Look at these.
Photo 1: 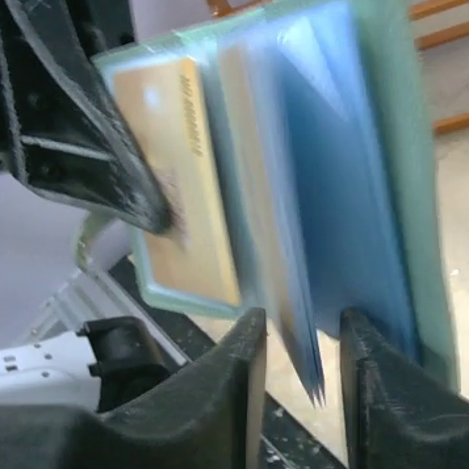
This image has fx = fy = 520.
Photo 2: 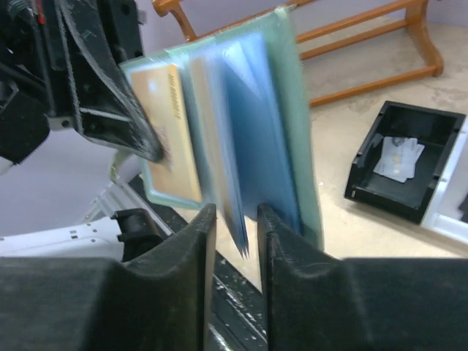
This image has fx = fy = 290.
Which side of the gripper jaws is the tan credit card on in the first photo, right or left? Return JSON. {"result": "left"}
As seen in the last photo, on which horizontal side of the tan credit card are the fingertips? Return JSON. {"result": "right"}
